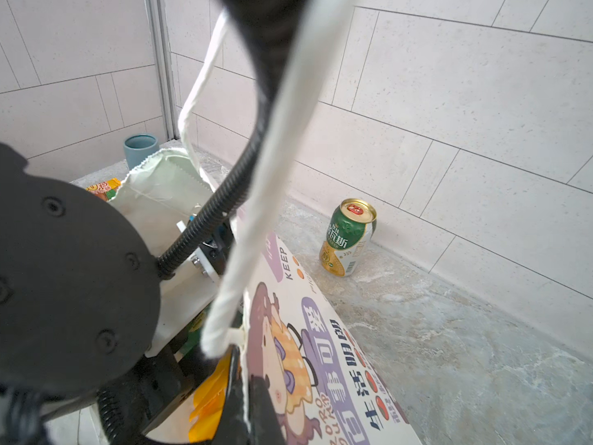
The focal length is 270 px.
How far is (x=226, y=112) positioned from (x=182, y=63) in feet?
0.546

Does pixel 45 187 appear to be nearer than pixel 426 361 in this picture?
Yes

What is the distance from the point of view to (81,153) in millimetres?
599

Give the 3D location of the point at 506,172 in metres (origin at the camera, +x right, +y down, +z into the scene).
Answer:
(0.283, -0.062, 0.444)

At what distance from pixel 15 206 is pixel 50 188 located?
0.012m

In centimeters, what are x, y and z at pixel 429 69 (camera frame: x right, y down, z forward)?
(17.8, -19.7, 43.4)

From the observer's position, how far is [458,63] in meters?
0.417

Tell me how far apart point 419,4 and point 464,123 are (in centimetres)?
16.0

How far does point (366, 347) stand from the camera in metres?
0.405

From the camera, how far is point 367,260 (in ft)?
1.745

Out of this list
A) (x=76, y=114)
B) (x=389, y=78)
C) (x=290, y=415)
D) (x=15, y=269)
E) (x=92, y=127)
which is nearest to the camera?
(x=15, y=269)

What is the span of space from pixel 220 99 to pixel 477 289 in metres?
0.636

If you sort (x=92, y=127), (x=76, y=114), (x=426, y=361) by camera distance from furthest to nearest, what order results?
(x=92, y=127), (x=76, y=114), (x=426, y=361)

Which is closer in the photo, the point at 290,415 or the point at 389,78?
the point at 290,415

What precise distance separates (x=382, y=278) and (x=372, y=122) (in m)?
0.249

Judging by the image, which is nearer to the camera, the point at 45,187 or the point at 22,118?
the point at 45,187

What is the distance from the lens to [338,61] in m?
0.487

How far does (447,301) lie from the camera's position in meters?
0.499

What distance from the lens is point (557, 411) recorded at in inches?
15.80

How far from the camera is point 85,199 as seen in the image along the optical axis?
0.086 m

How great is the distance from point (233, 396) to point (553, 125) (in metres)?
0.480

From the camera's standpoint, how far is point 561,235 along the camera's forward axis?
44.4 centimetres

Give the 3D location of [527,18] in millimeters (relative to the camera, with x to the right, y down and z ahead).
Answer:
(249, -211, 372)
